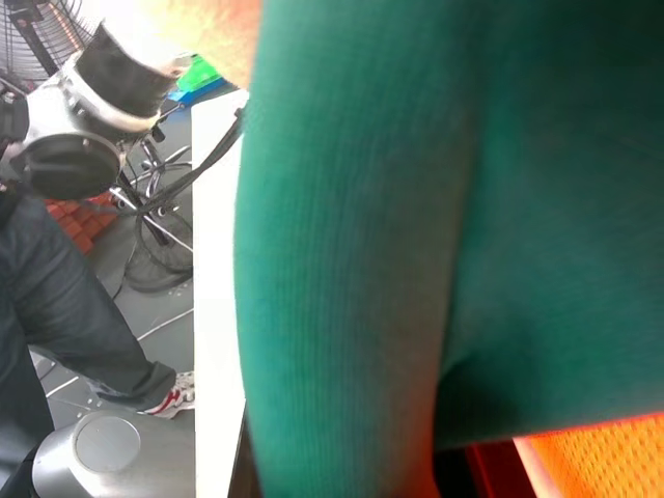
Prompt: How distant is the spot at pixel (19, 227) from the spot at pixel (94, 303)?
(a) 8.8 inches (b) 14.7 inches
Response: (a)

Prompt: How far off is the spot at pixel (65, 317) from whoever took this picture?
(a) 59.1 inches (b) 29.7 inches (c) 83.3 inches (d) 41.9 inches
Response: (b)

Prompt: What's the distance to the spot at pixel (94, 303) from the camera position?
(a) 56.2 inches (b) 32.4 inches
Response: (b)

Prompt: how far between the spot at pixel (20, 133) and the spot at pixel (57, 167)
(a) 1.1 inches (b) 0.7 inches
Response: (a)

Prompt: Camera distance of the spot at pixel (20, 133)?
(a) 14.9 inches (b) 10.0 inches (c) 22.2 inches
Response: (b)

